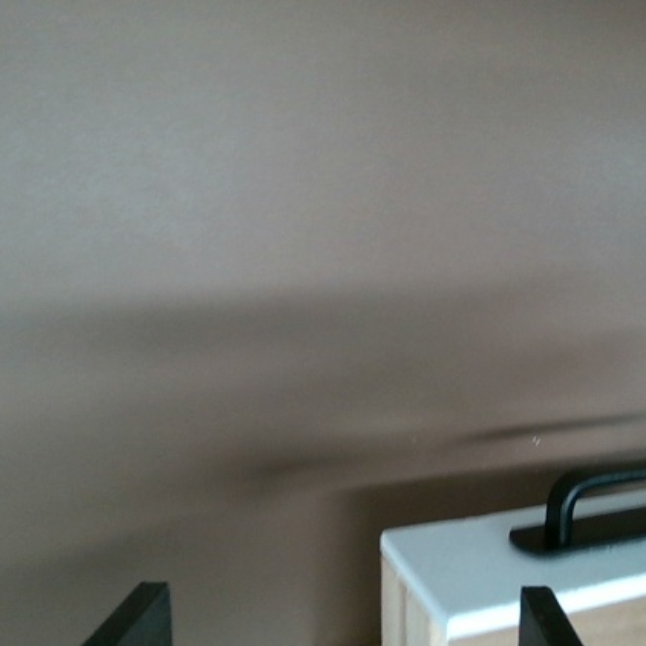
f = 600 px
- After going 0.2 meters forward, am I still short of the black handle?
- no
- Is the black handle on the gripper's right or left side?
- right
